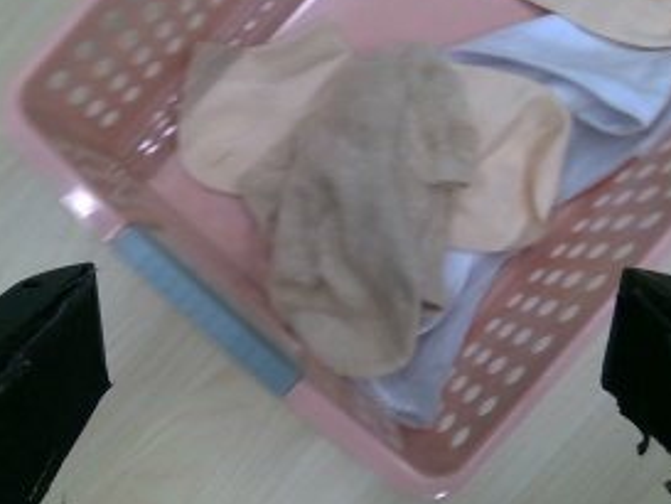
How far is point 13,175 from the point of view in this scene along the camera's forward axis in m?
0.261

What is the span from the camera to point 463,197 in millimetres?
244

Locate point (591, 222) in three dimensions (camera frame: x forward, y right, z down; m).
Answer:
(0.242, 0.112, -0.013)

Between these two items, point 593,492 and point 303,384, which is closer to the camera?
point 303,384

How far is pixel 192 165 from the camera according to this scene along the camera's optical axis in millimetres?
258

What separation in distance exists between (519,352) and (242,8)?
0.202 metres

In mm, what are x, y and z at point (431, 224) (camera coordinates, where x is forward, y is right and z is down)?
(225, 39, -11)

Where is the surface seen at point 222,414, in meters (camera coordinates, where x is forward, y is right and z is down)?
(0.263, -0.057, 0.081)

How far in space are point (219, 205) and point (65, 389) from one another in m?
0.191

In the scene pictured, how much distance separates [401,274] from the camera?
0.682 feet

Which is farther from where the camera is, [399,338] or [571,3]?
[571,3]

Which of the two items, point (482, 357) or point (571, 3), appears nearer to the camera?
point (482, 357)

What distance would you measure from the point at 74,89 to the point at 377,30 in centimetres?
14.6

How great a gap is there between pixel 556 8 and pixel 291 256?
178mm

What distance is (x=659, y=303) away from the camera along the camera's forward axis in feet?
0.260

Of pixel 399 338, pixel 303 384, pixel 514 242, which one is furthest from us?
pixel 514 242

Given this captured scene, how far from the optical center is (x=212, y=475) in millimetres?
262

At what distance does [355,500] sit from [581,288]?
0.491ft

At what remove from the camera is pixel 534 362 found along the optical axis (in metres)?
0.194

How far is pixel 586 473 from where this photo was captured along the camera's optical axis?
270 millimetres

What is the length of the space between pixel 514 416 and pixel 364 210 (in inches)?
3.65

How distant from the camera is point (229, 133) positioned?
0.848 feet

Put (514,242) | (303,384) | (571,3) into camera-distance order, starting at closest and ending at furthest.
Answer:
(303,384) < (514,242) < (571,3)
